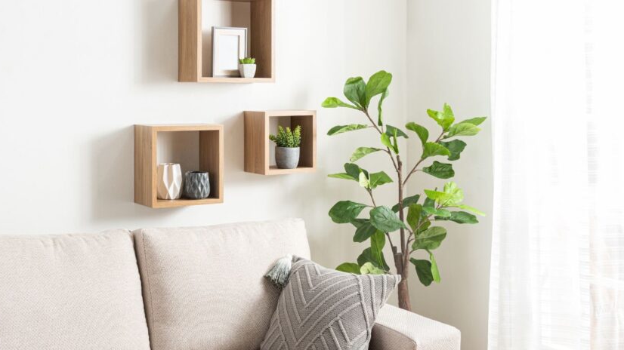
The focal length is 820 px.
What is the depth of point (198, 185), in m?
3.15
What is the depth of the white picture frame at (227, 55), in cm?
323.0
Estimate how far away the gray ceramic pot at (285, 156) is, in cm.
335.9
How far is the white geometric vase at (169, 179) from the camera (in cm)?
310.2
